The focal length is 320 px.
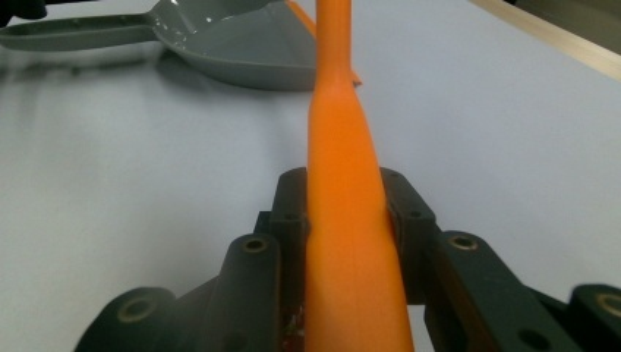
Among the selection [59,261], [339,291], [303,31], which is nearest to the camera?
[339,291]

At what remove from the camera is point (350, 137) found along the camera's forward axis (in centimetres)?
9.5

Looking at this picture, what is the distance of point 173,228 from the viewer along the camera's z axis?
16.2cm

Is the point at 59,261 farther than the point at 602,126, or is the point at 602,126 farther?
the point at 602,126

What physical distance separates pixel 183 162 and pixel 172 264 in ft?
0.226

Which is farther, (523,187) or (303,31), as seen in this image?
(303,31)

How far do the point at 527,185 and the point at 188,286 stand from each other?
191 mm

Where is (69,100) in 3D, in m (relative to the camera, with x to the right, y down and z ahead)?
(-0.180, -0.057, 0.237)

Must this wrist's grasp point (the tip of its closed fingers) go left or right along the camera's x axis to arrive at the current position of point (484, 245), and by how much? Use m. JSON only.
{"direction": "right", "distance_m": 0.029}

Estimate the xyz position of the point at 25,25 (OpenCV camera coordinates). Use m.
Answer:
(-0.211, -0.112, 0.235)

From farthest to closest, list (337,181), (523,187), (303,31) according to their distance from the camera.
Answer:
(303,31), (523,187), (337,181)

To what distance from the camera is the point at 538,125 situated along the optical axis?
221 millimetres

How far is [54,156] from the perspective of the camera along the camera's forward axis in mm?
198

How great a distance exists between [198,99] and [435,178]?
0.176 meters

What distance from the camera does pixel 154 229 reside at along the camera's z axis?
0.162m

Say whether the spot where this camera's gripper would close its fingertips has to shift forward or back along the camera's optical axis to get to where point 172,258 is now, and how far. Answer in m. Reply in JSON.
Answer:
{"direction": "forward", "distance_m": 0.039}

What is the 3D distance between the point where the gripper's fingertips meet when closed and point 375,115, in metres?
0.131

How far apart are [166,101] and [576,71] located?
0.340m

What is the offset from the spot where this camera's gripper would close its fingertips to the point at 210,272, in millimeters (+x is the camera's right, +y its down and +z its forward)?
(-55, 36, 34)

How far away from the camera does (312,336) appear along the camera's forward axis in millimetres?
64

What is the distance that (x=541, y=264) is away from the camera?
0.492 feet

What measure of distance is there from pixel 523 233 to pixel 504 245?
0.58 inches

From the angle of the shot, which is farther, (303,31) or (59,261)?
(303,31)

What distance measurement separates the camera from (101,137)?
210 mm

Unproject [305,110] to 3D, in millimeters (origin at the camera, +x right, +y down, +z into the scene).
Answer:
(-3, -47, 229)

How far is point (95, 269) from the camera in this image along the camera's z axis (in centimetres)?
14.7

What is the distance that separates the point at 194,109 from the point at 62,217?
0.348ft
